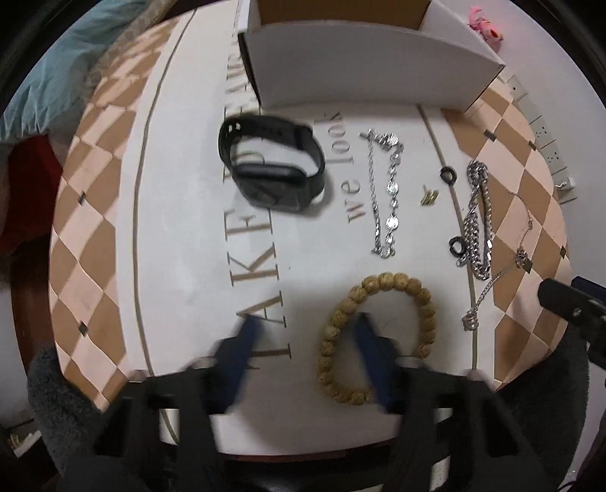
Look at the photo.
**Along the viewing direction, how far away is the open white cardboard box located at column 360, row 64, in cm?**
Roughly 10.1 centimeters.

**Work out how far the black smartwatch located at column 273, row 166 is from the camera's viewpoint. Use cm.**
Looks like 10.2 centimeters.

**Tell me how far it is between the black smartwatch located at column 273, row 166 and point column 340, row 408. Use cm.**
Looks like 14.1 centimeters.

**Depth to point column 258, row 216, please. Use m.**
Maybe 0.133 meters.

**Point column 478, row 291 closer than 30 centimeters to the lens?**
yes

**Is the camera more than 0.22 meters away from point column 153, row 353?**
no

